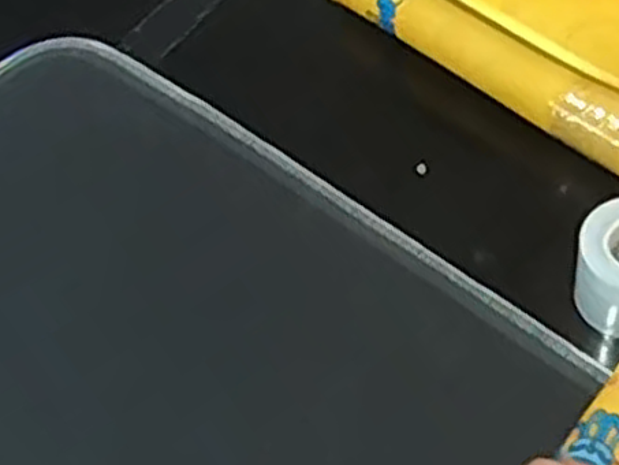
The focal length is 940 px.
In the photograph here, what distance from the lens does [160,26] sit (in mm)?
794

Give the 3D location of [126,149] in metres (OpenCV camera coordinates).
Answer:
(-0.137, -0.063, 0.736)

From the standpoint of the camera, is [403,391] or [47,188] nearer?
[403,391]

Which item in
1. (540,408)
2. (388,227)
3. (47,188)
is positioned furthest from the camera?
(47,188)

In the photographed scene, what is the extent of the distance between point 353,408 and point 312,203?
0.154 metres

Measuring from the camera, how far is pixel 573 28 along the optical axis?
0.606 m

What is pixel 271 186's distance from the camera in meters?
0.682

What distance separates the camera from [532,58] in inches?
24.77

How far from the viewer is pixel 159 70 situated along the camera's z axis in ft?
2.507

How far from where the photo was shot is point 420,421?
1.889 feet

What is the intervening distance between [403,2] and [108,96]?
24.1 centimetres

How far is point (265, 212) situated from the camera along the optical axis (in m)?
0.671

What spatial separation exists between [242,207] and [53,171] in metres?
0.159

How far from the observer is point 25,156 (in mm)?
747

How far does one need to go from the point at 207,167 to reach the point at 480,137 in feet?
0.674

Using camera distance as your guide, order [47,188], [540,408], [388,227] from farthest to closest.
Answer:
[47,188], [388,227], [540,408]

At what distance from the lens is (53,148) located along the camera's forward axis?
0.747m

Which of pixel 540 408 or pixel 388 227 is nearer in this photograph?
pixel 540 408

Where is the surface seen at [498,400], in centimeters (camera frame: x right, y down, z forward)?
(11.6, 10.3, 57.3)

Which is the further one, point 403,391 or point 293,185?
point 293,185

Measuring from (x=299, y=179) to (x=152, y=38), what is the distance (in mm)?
204

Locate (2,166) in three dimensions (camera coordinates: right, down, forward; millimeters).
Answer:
(-229, -51, 745)

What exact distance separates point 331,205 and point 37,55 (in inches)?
11.33
